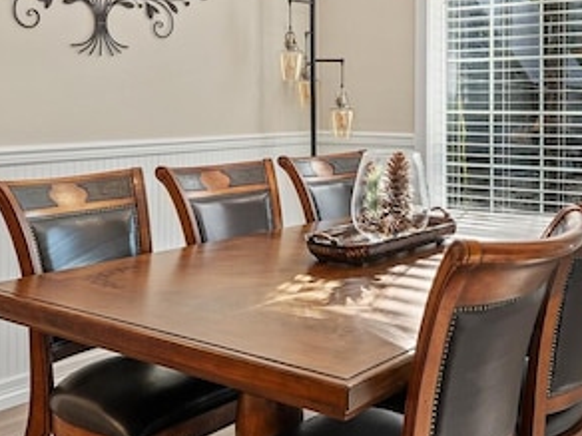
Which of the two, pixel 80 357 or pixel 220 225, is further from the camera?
pixel 80 357

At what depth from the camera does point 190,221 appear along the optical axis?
2791mm

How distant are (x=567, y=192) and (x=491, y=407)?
2.71 metres

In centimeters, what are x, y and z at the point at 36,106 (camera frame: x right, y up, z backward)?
(-106, 48, -357)

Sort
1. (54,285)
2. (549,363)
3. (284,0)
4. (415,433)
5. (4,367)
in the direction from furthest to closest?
(284,0) → (4,367) → (54,285) → (549,363) → (415,433)

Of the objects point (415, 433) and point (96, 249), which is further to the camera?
point (96, 249)

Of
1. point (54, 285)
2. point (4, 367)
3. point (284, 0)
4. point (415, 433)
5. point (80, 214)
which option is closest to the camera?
point (415, 433)

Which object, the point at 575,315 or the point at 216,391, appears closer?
the point at 575,315

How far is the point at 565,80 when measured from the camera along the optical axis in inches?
155

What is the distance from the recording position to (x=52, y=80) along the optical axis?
11.8 feet

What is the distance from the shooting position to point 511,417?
163 centimetres

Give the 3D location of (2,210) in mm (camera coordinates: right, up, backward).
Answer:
(-781, 26, -2353)

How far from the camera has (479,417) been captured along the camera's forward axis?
4.91ft

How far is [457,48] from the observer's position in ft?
14.2

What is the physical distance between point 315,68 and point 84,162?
160 centimetres

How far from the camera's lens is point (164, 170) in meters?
2.74

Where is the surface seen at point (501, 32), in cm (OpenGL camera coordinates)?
(110, 98, -414)

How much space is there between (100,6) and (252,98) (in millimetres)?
1030

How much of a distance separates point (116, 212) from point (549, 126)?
93.2 inches

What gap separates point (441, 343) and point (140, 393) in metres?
1.05

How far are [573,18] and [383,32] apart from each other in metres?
1.09

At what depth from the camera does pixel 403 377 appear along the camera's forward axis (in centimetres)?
146

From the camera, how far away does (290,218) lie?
184 inches
